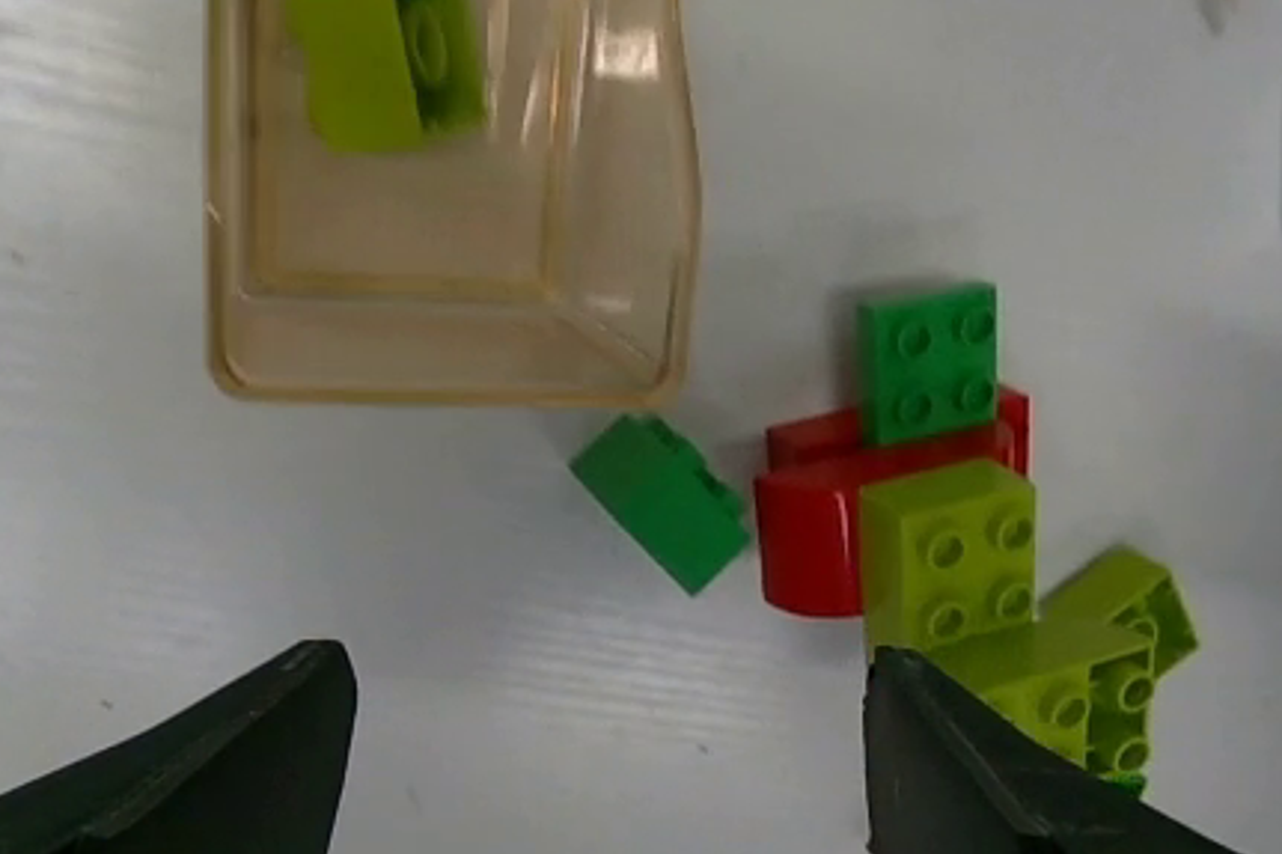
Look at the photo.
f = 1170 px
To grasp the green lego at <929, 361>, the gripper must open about 0.034 m.
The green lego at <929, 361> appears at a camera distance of 0.266 m.
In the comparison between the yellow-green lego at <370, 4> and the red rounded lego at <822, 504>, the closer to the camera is the yellow-green lego.
